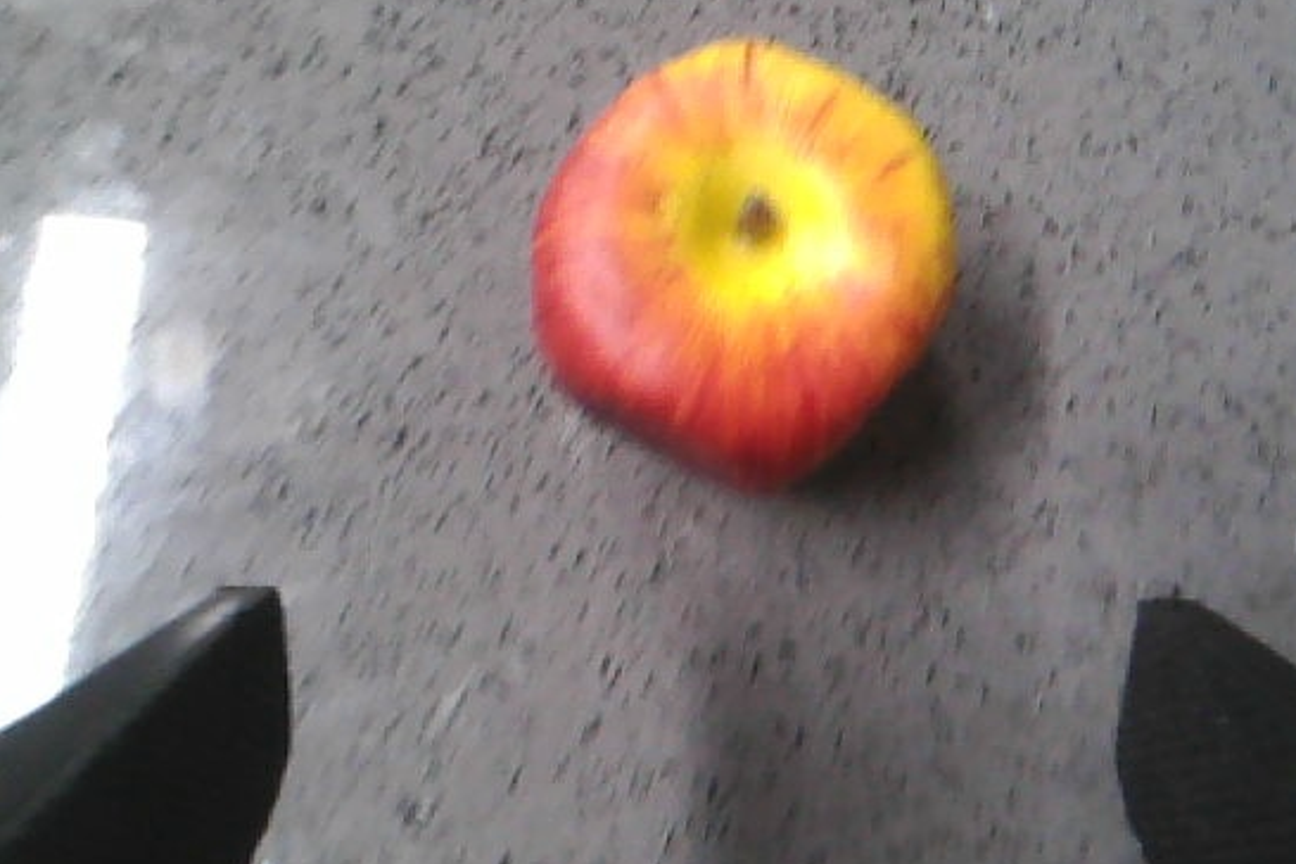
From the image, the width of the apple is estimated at 61 millimetres.
